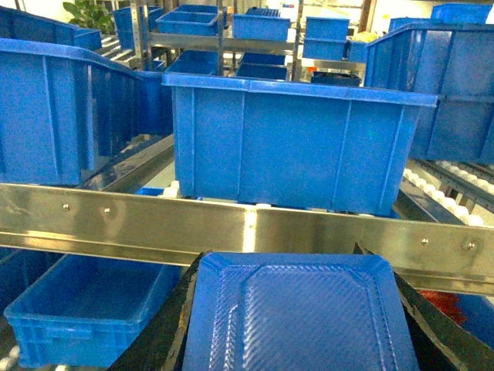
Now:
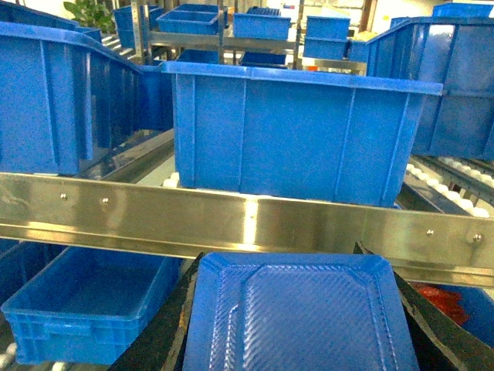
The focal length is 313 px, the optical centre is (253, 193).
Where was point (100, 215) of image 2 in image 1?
[102, 224]
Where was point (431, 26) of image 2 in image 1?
[428, 32]
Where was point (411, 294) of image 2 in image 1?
on the gripper
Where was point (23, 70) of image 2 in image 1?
[26, 84]
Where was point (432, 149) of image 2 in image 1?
[430, 153]
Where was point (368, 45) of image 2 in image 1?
[367, 49]
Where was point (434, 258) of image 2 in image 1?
[429, 266]
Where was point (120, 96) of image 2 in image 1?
[121, 103]
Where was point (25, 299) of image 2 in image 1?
[28, 303]
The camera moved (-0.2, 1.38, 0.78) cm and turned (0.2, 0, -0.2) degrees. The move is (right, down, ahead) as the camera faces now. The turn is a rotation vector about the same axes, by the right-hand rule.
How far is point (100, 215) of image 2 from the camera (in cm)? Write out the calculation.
Same point in image 1: (102, 224)
Lens distortion: small
Without the rotation = (102, 224) rotated by (-0.2, 0, 0.2) degrees = (102, 225)
Disparity in y = 225 - 215 = 10 px
Pixels from centre = 225 - 193 = 32 px
Depth = (focal length · move down - pixels from centre · move ahead) / disparity = (313 · 1.38 - 32 · 0.78) / 10 = (431.94 - 24.96) / 10 = 406.98 / 10 = 40.7 cm
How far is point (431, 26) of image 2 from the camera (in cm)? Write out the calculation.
Same point in image 1: (428, 32)
Lens distortion: small
Without the rotation = (428, 32) rotated by (-0.2, 0, 0.2) degrees = (428, 34)
Disparity in y = 34 - 26 = 8 px, too small to triangulate
Depth ≈ 71.9 cm
